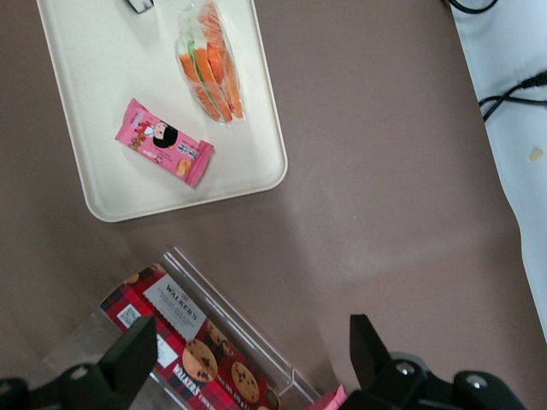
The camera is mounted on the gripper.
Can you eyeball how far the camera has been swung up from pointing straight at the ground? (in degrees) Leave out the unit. 3
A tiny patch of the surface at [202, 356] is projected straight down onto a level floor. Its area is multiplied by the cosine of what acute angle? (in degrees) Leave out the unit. 85
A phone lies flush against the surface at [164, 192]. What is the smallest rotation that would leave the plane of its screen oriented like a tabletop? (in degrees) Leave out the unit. 1
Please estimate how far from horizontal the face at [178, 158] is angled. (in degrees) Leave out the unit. 2
